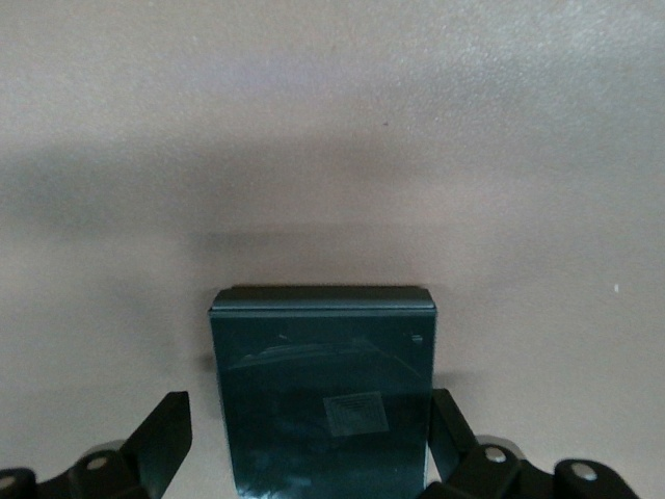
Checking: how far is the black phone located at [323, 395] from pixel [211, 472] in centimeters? They're about 7.5 centimeters apart.
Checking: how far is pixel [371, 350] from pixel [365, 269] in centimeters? They're about 2.7 centimeters apart.
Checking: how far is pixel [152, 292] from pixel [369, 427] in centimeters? They're about 8.7 centimeters apart.
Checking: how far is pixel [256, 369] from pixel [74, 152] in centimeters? They're about 8.9 centimeters apart.
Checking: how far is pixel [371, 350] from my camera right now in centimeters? Pixel [371, 350] sits about 12.3 centimeters away.
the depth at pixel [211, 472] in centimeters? Estimated at 16.4 centimeters.
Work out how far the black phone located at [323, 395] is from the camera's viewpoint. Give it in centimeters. Somewhere near 12.8 centimeters.
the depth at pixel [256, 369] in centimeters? Roughly 12.5 centimeters from the viewpoint.
